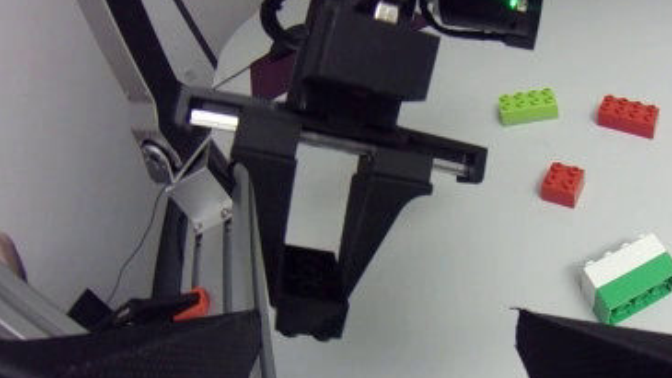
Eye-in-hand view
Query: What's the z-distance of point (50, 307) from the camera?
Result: 17.4 cm
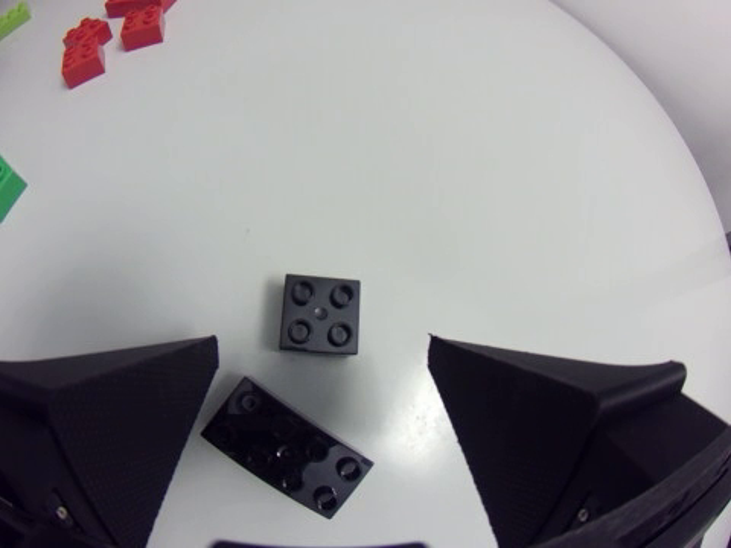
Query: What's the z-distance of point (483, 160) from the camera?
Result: 20.8 cm
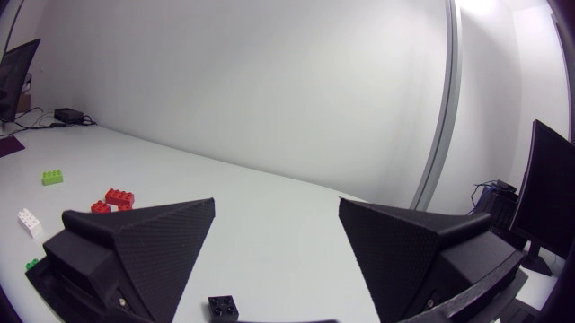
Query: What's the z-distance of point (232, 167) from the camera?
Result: 75.4 cm
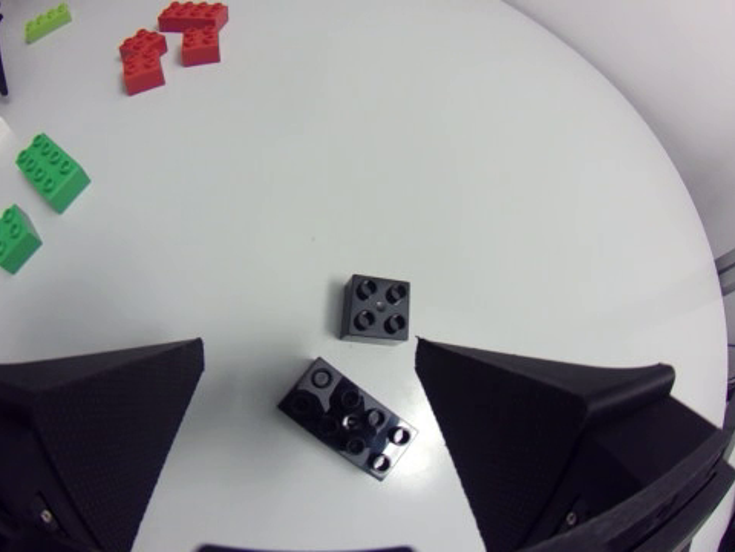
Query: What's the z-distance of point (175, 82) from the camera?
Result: 21.2 cm
